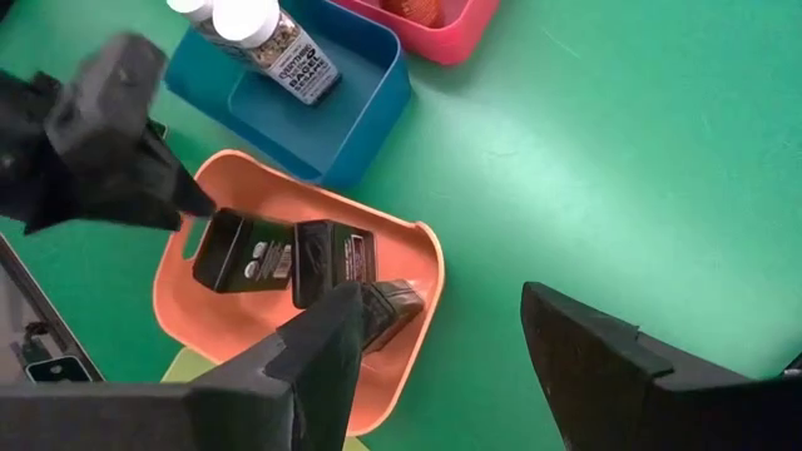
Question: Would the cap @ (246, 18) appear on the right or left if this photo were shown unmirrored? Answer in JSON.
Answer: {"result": "left"}

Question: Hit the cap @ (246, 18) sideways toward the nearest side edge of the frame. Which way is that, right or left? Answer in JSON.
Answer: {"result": "left"}

